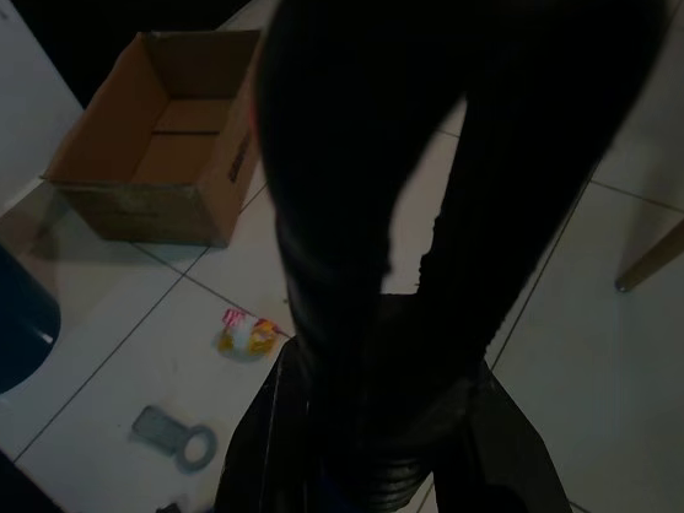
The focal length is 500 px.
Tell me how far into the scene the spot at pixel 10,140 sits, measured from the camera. 91.8cm.
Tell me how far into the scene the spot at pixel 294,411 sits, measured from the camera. 7.4cm.
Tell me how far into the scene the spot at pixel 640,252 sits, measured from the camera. 87.9cm.
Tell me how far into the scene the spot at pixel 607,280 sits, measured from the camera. 85.7cm.
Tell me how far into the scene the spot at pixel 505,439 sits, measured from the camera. 7.1cm.
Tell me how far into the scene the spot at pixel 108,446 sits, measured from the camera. 78.3cm.
